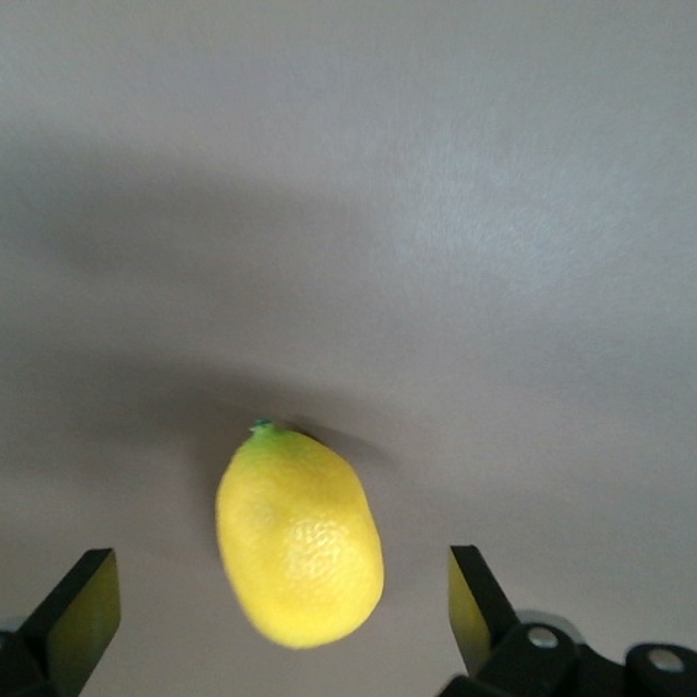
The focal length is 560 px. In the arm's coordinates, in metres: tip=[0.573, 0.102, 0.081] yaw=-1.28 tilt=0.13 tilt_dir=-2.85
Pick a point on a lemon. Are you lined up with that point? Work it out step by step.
Lemon: pixel (301, 539)
Going straight down, the gripper lands at: (291, 479)
Gap right in the picture ≈ 0.004 m
Gap up in the picture ≈ -0.018 m
Picture right, in the arm's axes = (cos(yaw), sin(yaw)) = (cos(-1.28), sin(-1.28)) = (0.287, -0.958)
Picture up, in the arm's axes = (-sin(yaw), cos(yaw)) = (0.958, 0.287)
Move = gap right × picture right + gap up × picture up = 0.004 × (0.287, -0.958) + (-0.018) × (0.958, 0.287) = (-0.016, -0.009) m
Target = tip + move = (0.573, 0.102) + (-0.016, -0.009) = (0.557, 0.093) m
Distance to move = √((-0.016)² + (-0.009)²) = 0.018 m
Lined up (within 0.02 m)? 0.018 < 0.02, so yes
